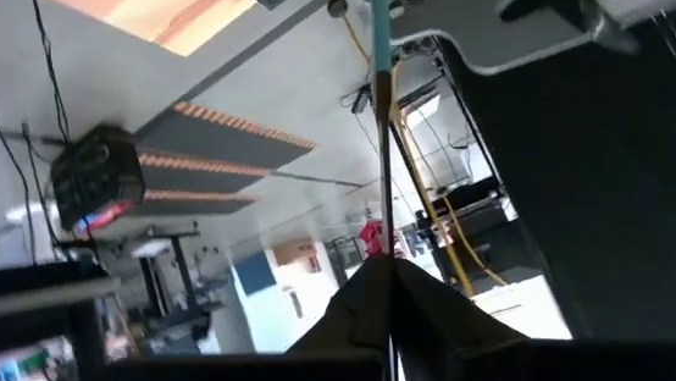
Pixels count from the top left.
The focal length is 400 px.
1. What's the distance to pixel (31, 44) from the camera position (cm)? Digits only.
139
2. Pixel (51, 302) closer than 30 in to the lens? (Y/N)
Y.
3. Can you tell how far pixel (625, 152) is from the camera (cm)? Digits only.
101
